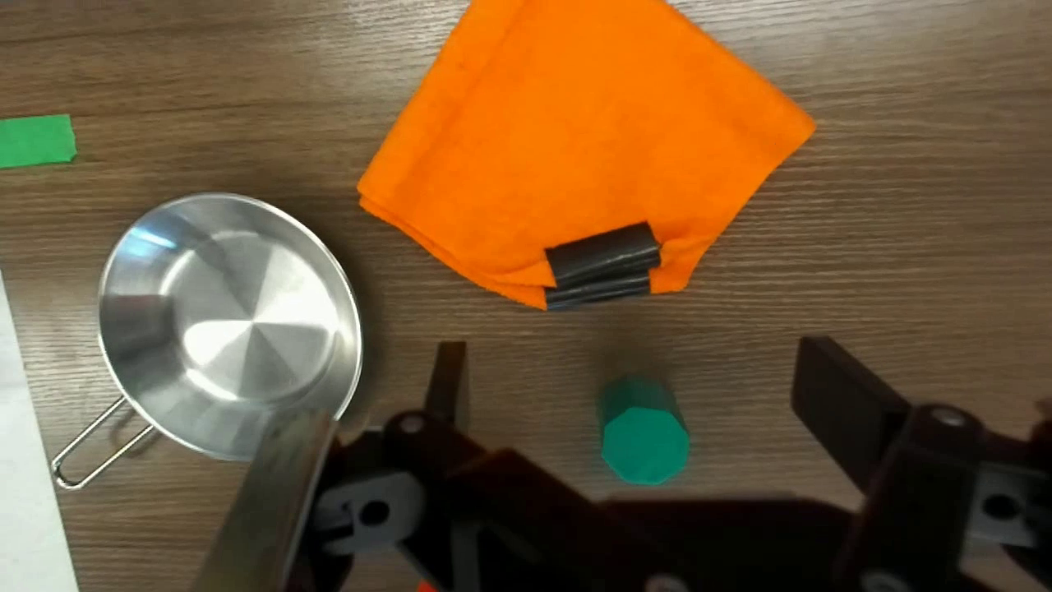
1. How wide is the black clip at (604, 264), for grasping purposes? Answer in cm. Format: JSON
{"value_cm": 3.2}
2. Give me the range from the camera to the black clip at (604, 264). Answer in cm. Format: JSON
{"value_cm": 28.0}
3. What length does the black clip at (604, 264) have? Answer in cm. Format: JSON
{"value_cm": 5.0}
